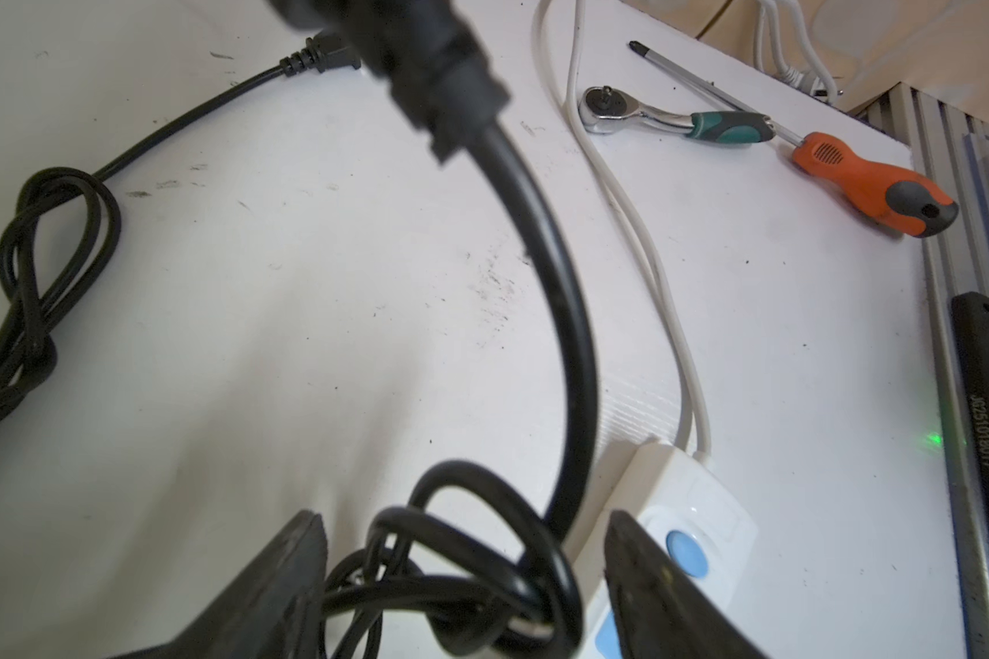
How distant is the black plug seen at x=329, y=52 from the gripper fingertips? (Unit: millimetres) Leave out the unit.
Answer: 254
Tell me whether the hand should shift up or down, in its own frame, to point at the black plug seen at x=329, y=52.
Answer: up
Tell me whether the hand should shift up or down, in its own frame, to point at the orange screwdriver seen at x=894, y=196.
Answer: up
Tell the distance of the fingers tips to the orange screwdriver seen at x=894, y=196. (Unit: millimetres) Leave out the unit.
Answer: 371
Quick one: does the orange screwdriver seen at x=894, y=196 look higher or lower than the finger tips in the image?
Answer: higher
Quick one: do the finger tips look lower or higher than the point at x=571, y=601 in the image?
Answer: higher
